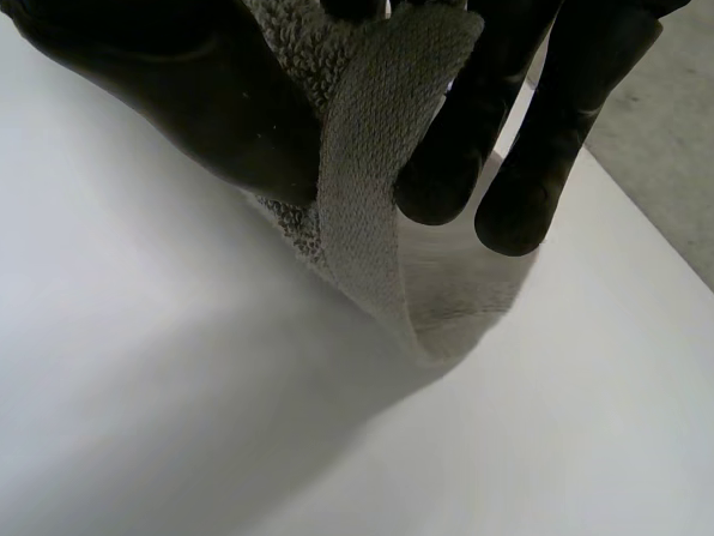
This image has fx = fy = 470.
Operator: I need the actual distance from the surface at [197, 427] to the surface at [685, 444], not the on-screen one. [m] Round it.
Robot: 0.37 m
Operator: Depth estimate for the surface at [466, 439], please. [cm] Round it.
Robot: 27 cm
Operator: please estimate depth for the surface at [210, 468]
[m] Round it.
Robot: 0.19 m
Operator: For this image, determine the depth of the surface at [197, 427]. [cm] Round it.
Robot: 20 cm
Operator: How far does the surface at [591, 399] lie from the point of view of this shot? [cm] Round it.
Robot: 34 cm
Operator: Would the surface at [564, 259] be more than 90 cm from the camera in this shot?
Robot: nope
